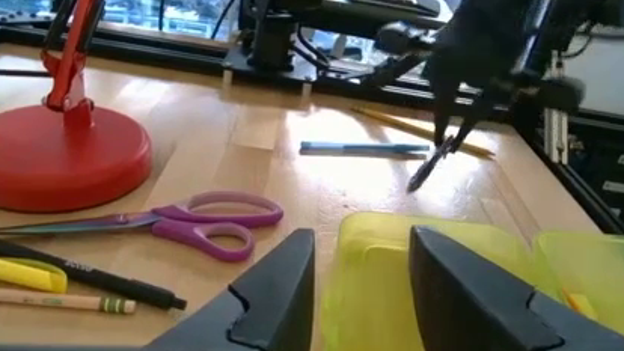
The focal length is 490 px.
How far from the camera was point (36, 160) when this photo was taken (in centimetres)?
36.7

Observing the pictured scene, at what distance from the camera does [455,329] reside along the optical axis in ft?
0.261

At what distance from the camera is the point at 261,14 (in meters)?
0.630

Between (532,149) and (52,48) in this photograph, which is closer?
(52,48)

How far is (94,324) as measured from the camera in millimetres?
280

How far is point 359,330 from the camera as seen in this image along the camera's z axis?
0.314m

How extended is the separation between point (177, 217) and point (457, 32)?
0.272 m

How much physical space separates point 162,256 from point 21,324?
9.4 centimetres

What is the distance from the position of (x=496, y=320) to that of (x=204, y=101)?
1.822 ft

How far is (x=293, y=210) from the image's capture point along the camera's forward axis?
422mm

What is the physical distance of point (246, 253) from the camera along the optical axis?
1.142 ft

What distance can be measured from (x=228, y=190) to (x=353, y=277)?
140 millimetres

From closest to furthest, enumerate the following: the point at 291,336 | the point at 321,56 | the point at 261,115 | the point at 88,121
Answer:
the point at 291,336 < the point at 88,121 < the point at 261,115 < the point at 321,56

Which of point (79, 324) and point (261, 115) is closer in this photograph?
point (79, 324)

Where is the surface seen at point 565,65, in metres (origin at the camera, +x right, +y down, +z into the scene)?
(0.372, -0.162, 0.716)

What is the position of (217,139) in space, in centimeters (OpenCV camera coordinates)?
(-9.9, -3.8, 50.8)

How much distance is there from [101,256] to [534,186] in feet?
1.469

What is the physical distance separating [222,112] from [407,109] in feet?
0.871

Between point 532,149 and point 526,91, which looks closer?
point 526,91

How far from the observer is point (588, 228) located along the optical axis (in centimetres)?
48.4

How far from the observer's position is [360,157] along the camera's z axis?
0.536 metres

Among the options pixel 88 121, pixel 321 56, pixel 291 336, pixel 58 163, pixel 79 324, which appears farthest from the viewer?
pixel 321 56

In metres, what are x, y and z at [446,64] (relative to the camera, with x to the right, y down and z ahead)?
(0.110, -0.092, 0.401)
